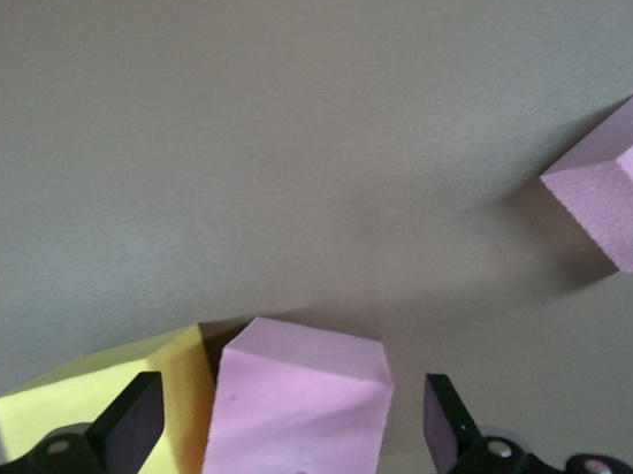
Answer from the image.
[request] Checking: how far is the pink block at (296, 421) from my camera right now? No need to be exact. Write numbers in words. If it isn't there, say "None".
[reply] sixteen centimetres
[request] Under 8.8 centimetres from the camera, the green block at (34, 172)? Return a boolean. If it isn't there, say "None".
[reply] None
